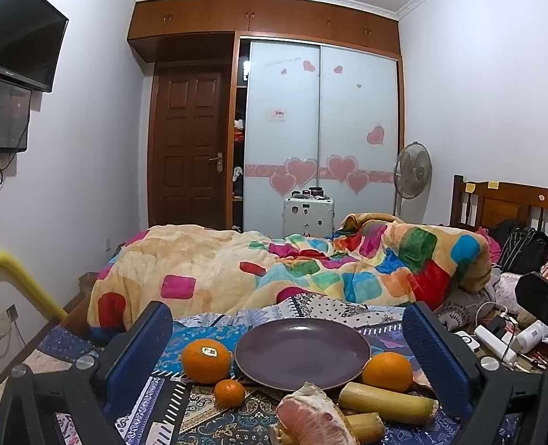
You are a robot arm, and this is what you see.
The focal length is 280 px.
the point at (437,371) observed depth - 7.3 cm
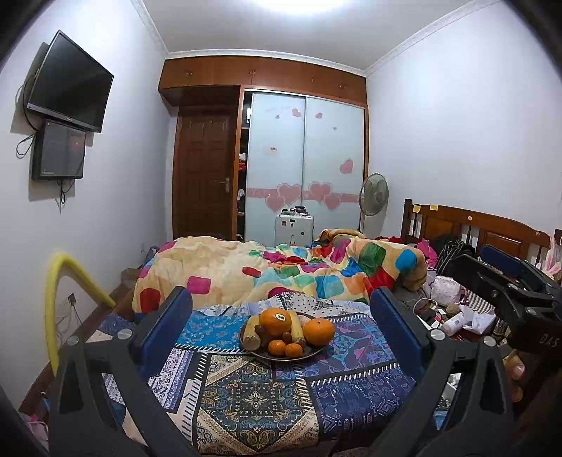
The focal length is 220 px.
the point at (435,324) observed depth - 62.1 cm
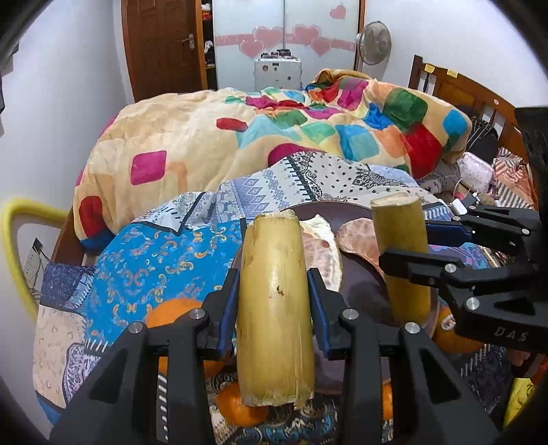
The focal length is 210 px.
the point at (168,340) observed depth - 6.3 cm
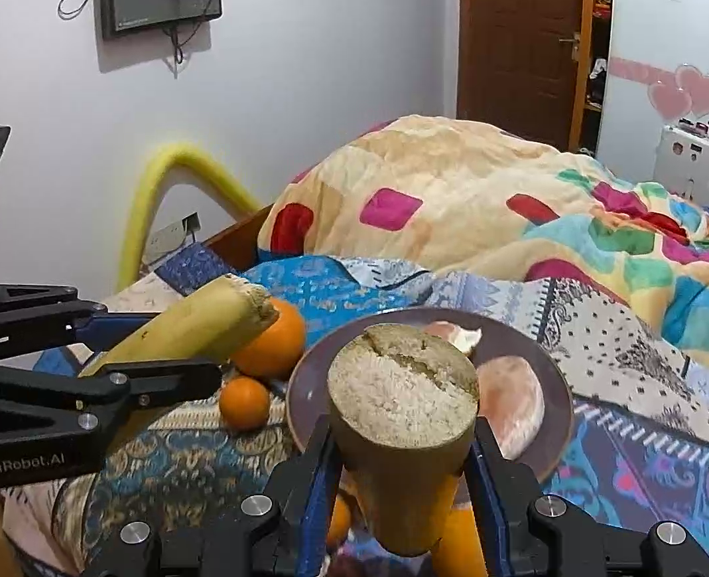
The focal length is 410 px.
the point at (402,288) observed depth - 52.8 cm
